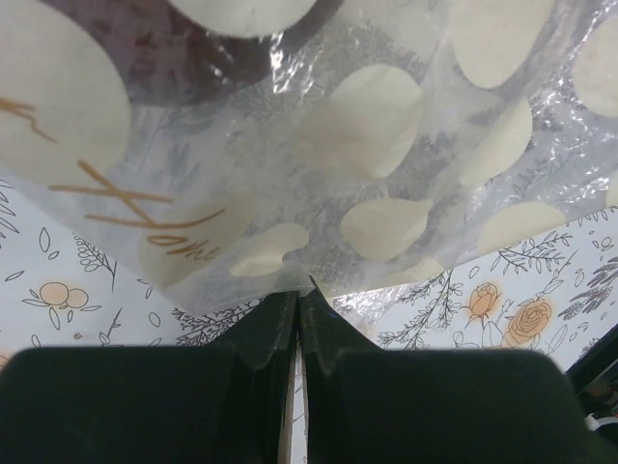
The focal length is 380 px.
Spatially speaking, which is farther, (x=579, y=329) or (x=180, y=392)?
(x=579, y=329)

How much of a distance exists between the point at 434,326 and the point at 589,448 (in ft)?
0.568

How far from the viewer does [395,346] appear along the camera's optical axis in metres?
0.193

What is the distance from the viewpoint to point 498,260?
0.604ft

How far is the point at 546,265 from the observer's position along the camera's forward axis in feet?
0.636

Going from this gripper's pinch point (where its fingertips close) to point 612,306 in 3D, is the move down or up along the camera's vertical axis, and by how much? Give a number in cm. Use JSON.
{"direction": "down", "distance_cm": 2.4}

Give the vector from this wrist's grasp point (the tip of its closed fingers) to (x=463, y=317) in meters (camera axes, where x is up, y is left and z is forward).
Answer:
(-0.024, -0.086, 0.046)

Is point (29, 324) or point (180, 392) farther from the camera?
point (29, 324)

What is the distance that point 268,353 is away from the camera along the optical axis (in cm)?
7.3

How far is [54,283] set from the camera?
13.9 centimetres

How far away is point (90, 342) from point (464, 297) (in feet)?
0.566

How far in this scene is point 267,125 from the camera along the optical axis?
117 millimetres

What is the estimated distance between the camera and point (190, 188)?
4.64 inches

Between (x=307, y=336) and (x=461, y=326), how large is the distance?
0.141 meters

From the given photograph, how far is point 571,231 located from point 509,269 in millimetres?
36

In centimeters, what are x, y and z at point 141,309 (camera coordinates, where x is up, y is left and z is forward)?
(-3.0, 6.4, 15.2)

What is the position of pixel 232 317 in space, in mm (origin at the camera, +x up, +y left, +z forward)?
(-35, 30, 163)

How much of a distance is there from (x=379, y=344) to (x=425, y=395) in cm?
16.7

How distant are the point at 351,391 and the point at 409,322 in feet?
0.543

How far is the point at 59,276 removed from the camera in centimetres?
13.9

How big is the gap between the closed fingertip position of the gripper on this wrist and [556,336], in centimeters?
17.2

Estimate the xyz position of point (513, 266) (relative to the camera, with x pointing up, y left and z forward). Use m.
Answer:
(-0.015, -0.106, 0.189)

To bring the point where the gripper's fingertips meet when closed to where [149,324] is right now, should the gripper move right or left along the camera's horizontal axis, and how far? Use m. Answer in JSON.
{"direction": "left", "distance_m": 0.061}

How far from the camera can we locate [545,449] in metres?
0.029

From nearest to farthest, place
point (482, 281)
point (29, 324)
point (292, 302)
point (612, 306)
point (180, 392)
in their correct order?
point (180, 392) → point (292, 302) → point (29, 324) → point (482, 281) → point (612, 306)

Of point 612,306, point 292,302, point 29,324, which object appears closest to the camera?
point 292,302
